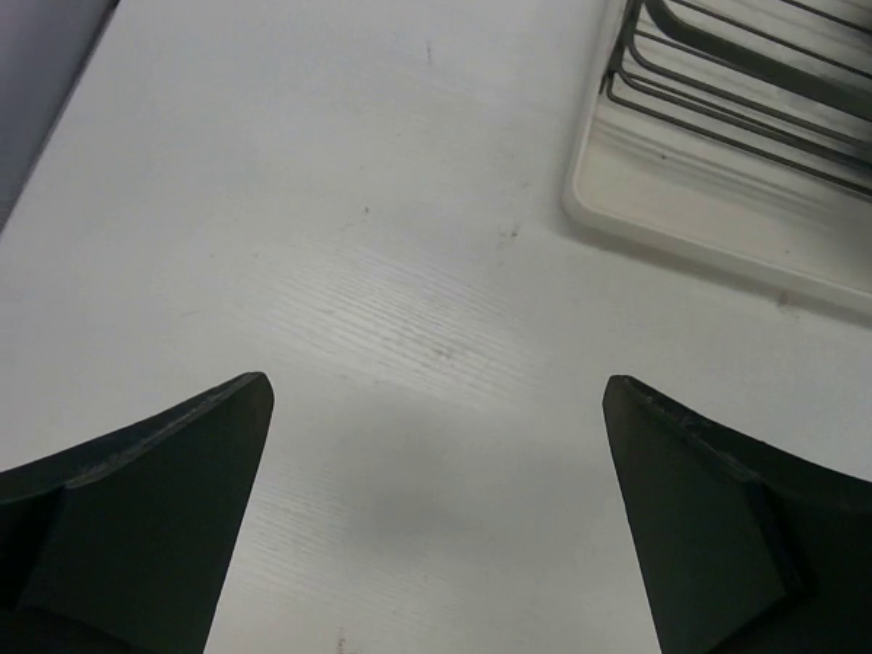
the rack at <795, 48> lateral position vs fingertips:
right: 228 millimeters
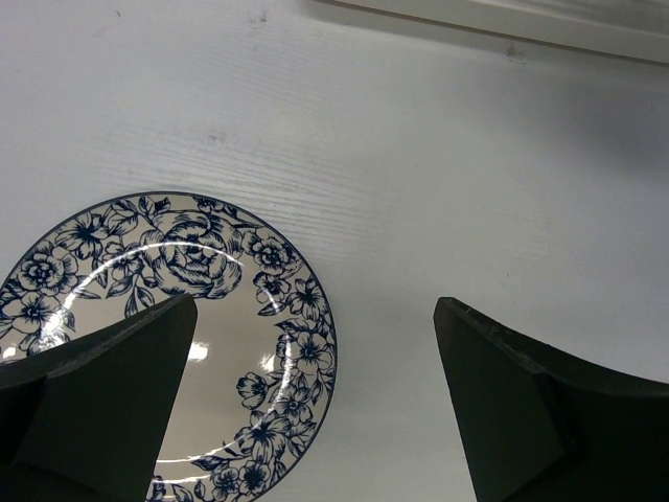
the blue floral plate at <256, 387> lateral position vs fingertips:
left: 45 millimeters
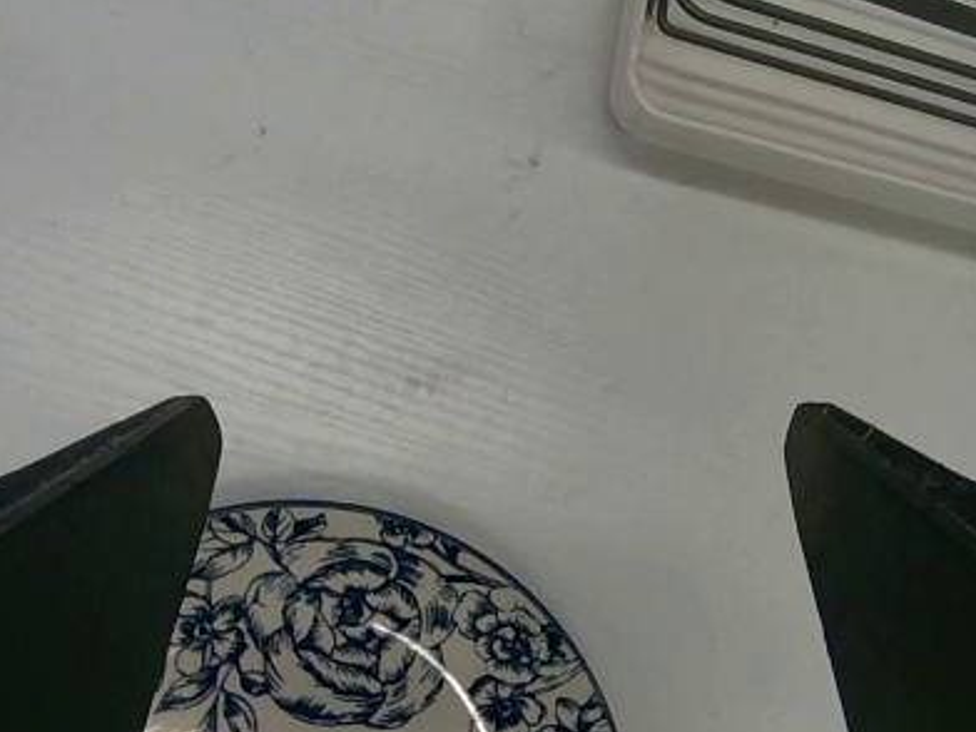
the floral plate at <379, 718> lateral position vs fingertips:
left: 45 millimeters
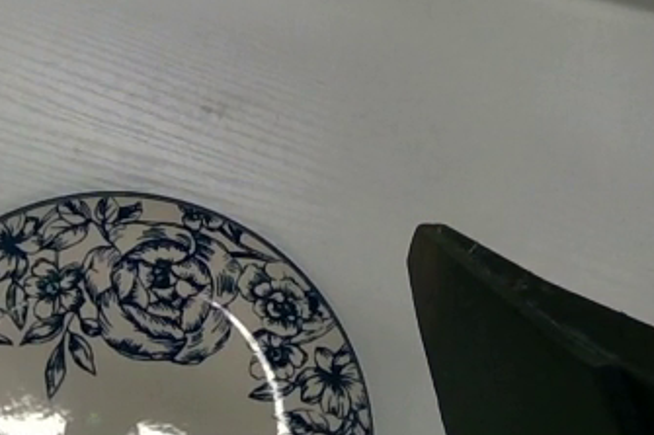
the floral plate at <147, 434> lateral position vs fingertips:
left: 23 millimeters
